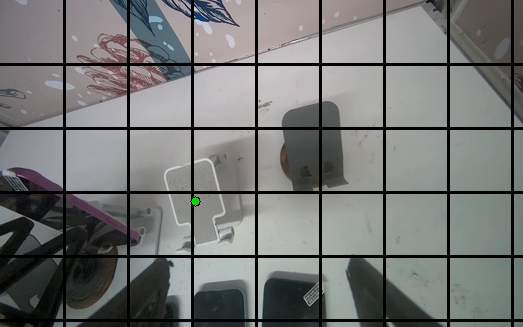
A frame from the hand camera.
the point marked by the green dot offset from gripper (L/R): Left: 77 millimetres
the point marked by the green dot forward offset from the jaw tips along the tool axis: 117 millimetres
